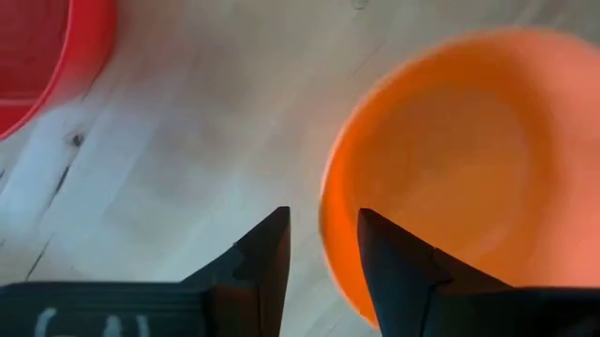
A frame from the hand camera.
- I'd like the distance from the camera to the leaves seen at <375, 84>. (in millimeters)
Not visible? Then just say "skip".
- skip
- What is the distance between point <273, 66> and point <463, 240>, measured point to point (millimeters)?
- 135 mm
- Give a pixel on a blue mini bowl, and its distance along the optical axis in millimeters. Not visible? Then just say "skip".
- skip
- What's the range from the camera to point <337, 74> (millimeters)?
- 138 mm
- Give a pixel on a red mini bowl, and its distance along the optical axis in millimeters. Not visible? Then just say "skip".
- <37, 56>, 128 mm
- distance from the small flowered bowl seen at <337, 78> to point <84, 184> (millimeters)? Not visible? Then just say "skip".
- skip
